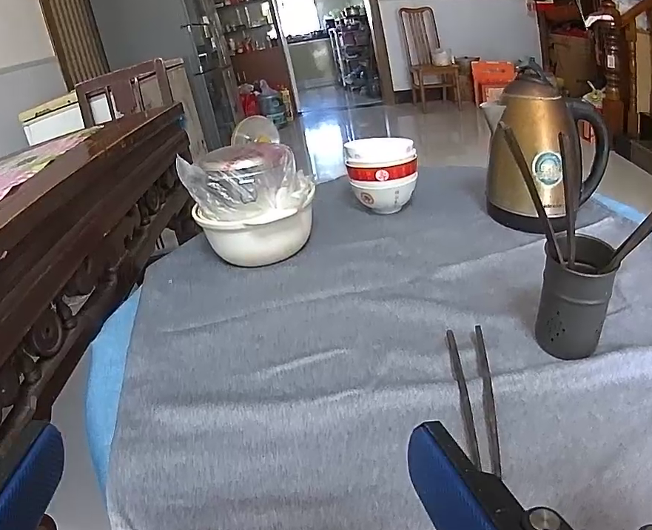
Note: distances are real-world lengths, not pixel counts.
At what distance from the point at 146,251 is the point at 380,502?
0.614 meters

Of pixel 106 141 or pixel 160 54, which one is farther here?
pixel 160 54

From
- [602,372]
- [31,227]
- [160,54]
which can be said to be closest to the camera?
[602,372]

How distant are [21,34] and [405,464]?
8.115 ft

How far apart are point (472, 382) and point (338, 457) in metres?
0.143

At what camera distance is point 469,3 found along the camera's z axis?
4.073 m

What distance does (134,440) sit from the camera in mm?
370

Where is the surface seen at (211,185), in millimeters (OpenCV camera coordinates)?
(-149, -106, 581)

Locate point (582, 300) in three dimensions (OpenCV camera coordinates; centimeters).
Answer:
(23.9, 2.7, 36.9)

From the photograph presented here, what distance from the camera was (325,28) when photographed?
4.540 metres

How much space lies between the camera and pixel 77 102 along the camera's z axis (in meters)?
1.521

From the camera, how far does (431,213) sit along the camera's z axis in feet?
2.369

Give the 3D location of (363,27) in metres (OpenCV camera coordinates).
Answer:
(0.519, -2.576, 4.501)

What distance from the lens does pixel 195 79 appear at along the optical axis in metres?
2.729

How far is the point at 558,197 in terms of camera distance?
0.600 m

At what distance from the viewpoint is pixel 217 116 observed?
296.9 cm

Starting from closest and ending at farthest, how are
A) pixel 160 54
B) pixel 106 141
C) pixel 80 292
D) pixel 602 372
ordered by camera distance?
pixel 602 372 < pixel 80 292 < pixel 106 141 < pixel 160 54

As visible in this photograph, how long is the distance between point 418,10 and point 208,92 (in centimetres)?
257.5

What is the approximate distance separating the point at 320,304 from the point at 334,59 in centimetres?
482.9

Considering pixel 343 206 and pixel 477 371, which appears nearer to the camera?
pixel 477 371

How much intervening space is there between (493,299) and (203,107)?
8.856 ft

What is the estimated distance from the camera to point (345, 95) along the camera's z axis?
192.00 inches

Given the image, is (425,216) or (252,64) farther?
(252,64)
